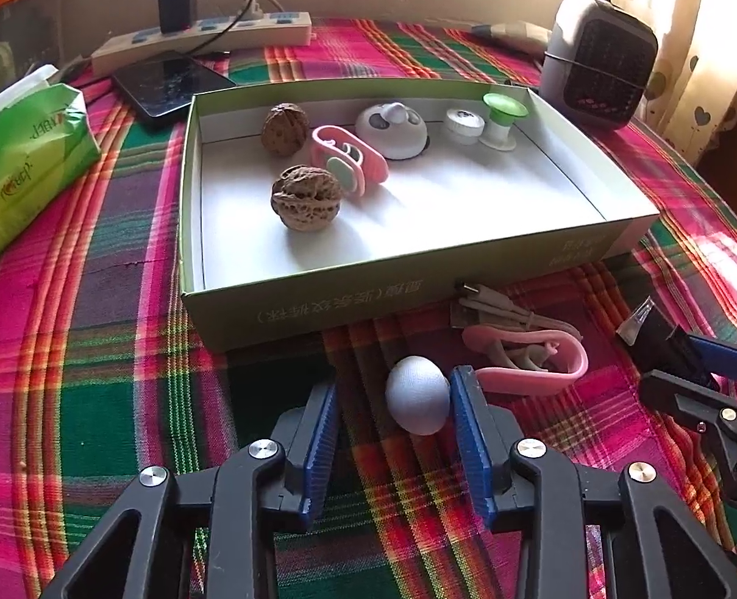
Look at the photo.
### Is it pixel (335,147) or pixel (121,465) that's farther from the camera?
Pixel (335,147) is further.

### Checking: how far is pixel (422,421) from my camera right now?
Roughly 11.1 cm from the viewpoint.

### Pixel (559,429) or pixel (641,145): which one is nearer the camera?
I'd say pixel (559,429).

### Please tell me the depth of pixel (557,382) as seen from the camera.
The depth is 12.3 cm.

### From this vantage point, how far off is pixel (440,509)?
Pixel (440,509) sits about 10.7 cm away.

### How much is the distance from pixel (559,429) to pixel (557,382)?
I'd say 2.1 cm.

